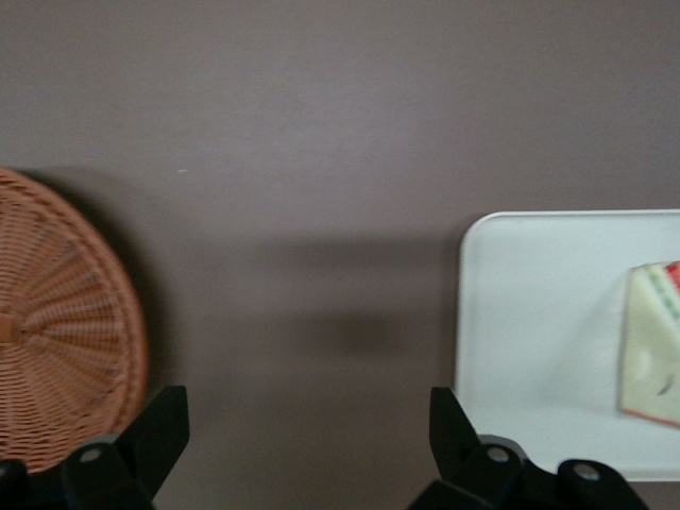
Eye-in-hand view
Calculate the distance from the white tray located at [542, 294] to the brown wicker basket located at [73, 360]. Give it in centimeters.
43.4 cm

